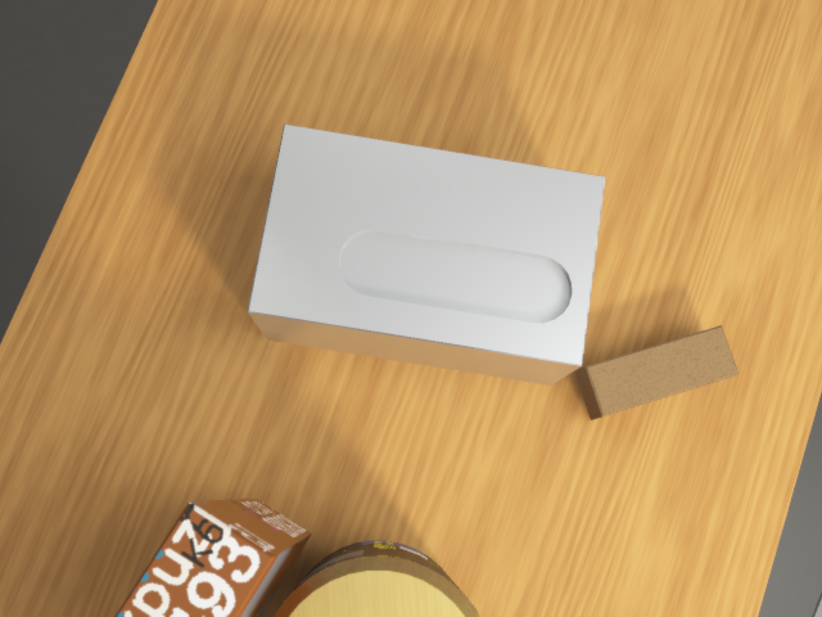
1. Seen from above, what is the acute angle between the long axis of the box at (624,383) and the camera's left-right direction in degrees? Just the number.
17
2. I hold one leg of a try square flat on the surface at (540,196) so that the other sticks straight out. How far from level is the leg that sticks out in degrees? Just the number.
90
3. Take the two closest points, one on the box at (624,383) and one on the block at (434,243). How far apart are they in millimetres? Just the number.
10
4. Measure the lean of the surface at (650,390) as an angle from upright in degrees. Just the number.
90
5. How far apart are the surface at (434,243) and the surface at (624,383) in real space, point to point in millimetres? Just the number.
101
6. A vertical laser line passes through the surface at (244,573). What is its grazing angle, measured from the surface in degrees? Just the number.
90
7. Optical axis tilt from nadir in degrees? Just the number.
11
